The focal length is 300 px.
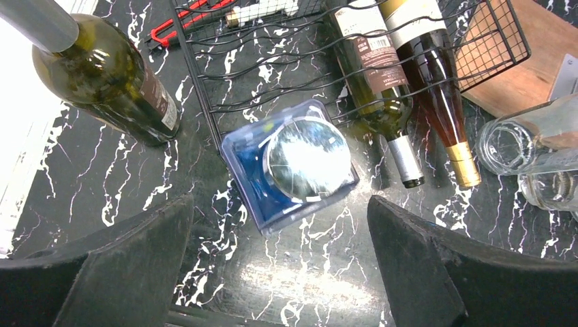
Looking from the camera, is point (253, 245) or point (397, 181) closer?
point (253, 245)

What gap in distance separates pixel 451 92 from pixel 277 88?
0.244 metres

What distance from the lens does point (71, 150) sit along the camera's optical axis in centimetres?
39.5

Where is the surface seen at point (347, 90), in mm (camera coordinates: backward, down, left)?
(-455, -116, -99)

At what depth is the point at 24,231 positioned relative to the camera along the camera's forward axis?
37.6 cm

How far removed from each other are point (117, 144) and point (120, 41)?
21.2 centimetres

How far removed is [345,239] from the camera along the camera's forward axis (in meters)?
0.427

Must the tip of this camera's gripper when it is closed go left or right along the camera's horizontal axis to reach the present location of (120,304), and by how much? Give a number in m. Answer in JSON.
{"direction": "left", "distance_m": 0.045}

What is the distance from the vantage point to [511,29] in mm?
492

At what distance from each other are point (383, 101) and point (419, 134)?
0.404 feet

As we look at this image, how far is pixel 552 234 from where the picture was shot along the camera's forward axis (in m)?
0.470

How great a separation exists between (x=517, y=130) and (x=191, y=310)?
510 millimetres

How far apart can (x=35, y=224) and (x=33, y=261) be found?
1.373 feet

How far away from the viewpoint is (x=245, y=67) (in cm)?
43.9

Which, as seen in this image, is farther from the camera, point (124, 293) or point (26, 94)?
point (26, 94)

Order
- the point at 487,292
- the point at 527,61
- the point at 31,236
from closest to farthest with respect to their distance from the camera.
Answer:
the point at 487,292, the point at 31,236, the point at 527,61

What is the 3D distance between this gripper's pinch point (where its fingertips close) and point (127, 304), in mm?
80

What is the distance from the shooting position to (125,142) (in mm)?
405

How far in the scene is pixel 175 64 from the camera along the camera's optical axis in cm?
42.6

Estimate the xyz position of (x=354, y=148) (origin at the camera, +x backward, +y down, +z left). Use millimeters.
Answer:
(-446, -28, -107)

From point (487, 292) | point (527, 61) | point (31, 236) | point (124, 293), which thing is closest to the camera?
point (487, 292)

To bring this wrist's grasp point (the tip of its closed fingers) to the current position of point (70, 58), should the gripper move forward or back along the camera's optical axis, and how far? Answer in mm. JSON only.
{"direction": "forward", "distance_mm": 53}

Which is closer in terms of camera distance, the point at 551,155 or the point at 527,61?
the point at 551,155

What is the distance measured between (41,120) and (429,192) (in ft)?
1.857

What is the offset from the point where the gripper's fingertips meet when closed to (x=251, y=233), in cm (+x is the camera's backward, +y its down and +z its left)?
(-26.2, 7.6, 4.3)

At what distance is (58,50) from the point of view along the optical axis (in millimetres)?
192

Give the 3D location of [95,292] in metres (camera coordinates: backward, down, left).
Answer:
(-0.073, 0.032, 0.047)
